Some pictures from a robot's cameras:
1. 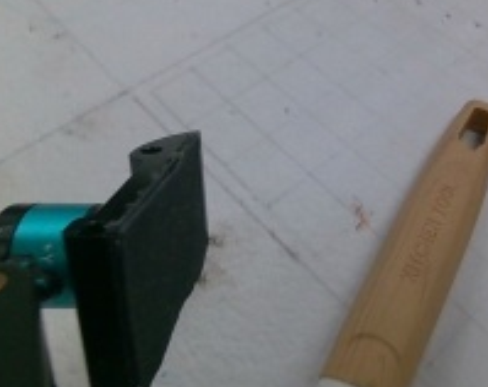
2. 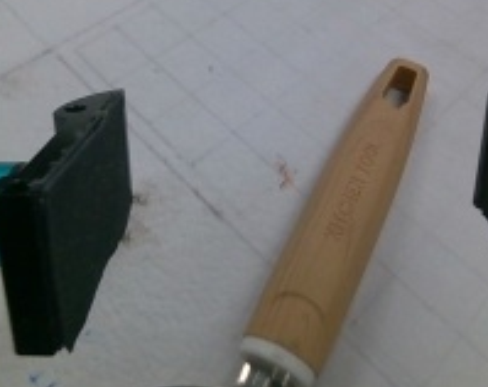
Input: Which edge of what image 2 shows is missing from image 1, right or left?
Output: right
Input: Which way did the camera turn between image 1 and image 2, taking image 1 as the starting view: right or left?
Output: right
